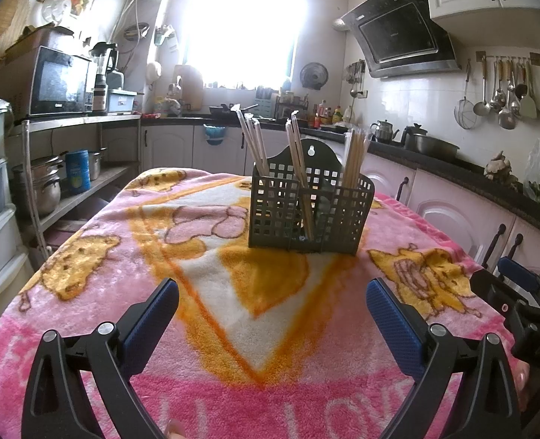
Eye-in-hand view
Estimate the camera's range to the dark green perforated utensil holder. 0.33 m.
